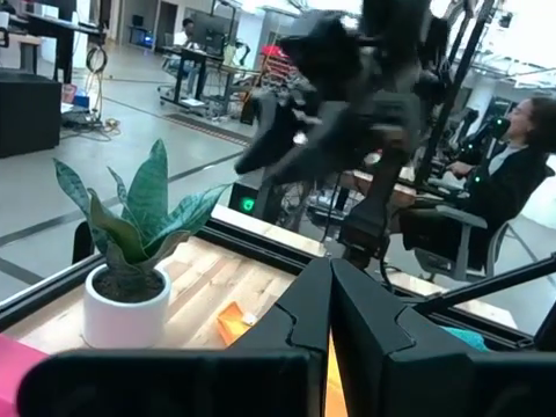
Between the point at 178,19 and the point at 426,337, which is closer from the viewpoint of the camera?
the point at 426,337

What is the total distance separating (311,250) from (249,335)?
773mm

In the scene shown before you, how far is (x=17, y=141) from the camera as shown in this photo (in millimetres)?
3079

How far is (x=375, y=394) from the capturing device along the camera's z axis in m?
0.063

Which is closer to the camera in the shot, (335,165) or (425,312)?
(335,165)

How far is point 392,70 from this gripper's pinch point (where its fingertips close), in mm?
268

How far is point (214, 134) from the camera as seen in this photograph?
5.274 meters

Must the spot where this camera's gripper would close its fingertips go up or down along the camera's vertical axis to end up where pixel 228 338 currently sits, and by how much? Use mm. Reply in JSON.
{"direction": "down", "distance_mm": 163}

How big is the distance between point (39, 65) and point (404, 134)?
181.60 inches

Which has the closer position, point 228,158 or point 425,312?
point 425,312

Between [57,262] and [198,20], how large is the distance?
4.116m

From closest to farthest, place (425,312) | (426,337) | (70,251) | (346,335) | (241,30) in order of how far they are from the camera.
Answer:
(426,337) → (346,335) → (425,312) → (70,251) → (241,30)

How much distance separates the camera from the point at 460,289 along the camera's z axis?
66.8cm

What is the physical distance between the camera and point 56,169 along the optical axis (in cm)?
44.6

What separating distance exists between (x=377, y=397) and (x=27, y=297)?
1.815 ft

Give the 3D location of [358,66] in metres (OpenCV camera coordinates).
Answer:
(0.069, -0.120, 0.315)

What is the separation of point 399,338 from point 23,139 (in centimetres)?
373.6

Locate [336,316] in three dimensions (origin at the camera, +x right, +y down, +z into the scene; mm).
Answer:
(14, 25, 86)

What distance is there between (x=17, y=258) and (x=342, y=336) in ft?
7.721

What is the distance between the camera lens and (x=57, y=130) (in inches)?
134.16

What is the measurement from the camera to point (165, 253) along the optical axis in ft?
1.497

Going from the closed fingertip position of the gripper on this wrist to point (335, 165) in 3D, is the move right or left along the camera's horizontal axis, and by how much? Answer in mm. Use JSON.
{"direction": "right", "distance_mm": 37}

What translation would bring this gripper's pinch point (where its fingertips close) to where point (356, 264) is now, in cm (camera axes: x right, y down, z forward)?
(13.4, 8.8, 60.3)

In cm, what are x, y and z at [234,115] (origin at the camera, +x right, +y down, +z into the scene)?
(-61.0, -133.3, 543.6)

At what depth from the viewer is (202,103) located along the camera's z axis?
5.461 m

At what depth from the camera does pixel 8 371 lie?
0.377m

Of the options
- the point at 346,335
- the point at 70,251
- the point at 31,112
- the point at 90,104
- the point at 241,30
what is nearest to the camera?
the point at 346,335
